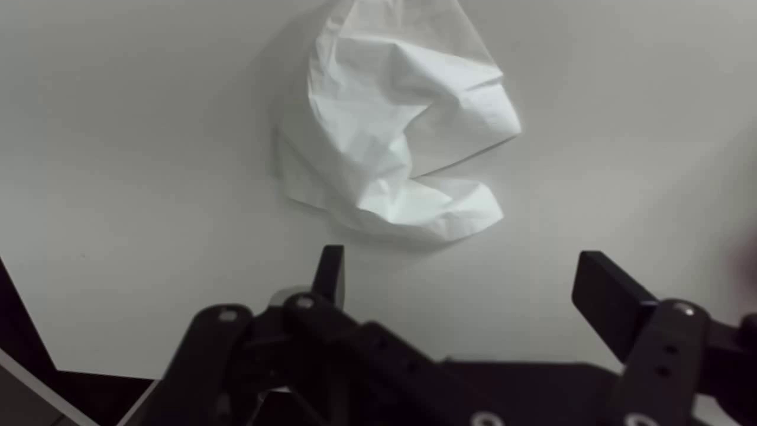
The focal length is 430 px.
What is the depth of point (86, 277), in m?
0.45
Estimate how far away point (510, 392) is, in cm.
8.7
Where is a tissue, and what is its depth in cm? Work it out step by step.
Location: (390, 125)
Edges: (287, 100), (521, 131)
Span in pixels = sqrt((521 - 287)**2 + (131 - 100)**2) = 236 px
Actual span ~ 17.4 cm
Distance = focal length * actual span / span in pixels = 430 * 17.4 / 236 = 31.7 cm
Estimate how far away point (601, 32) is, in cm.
27.5
